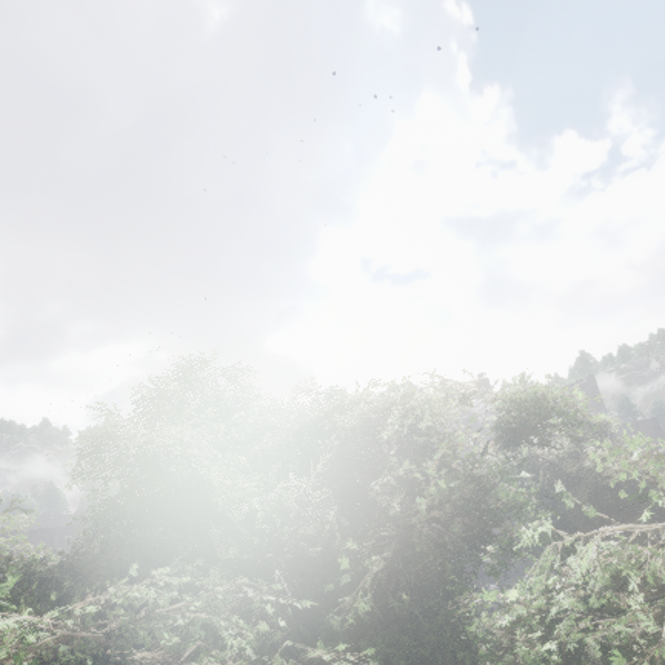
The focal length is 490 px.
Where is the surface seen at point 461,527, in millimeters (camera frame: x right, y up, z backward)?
(830, -1303, -3189)

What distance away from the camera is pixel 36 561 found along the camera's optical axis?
3639mm

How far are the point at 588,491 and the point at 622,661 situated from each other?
1453cm

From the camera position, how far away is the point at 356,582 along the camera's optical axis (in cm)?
459

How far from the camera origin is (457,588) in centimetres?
379

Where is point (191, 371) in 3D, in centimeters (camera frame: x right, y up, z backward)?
(-277, -85, -943)

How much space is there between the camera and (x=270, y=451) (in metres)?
6.98

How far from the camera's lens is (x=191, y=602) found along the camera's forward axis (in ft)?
7.43

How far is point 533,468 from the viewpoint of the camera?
54.7ft

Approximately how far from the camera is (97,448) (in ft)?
14.1

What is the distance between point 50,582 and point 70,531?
56.5 metres

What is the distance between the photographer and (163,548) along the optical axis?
13.1 ft

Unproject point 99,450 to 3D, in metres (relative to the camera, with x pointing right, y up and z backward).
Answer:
(-2.18, -1.14, -4.42)

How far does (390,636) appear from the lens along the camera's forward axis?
3.38 m
